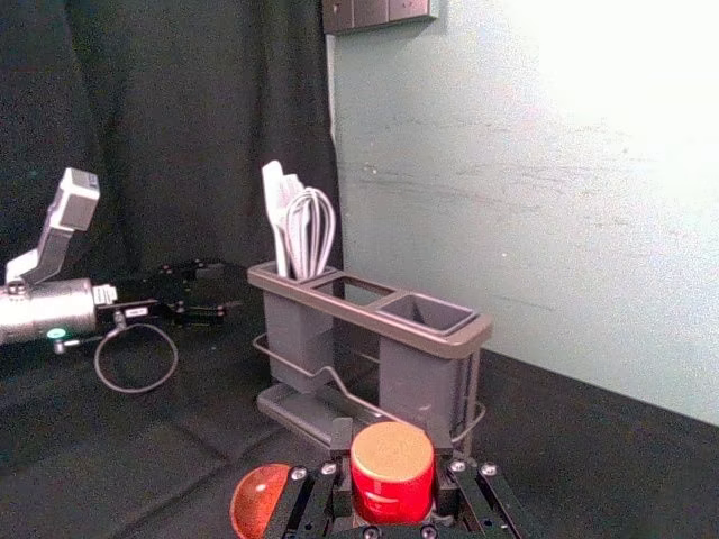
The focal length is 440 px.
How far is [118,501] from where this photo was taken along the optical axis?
38.6 cm

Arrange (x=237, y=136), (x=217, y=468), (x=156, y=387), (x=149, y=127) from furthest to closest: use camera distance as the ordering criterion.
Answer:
(x=237, y=136), (x=149, y=127), (x=156, y=387), (x=217, y=468)

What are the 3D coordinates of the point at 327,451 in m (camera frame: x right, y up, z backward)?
(-0.030, -0.174, -0.423)

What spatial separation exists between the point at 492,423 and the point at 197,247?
0.734 meters

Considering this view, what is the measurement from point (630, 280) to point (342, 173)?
64.9cm

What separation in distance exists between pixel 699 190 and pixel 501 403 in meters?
0.451

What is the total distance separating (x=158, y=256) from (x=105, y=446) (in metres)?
0.548

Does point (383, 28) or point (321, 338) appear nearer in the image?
point (321, 338)

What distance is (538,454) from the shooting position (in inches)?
16.57

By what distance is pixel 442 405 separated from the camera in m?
0.324

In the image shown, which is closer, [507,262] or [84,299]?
[84,299]

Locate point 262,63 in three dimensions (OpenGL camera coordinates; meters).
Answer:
(-0.199, 0.428, -0.908)

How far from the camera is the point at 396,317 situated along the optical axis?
324 mm

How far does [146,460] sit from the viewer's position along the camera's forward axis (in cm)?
42.5

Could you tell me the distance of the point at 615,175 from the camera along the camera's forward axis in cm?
70.2

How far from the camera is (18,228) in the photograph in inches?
30.04

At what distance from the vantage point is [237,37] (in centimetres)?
85.4

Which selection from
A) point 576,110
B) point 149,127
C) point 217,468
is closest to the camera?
point 217,468

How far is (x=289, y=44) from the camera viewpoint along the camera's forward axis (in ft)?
3.002

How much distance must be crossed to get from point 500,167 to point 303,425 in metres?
0.601

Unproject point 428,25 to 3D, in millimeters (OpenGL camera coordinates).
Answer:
(131, 461, -824)

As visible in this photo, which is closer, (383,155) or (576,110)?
(576,110)

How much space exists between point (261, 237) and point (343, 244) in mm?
217
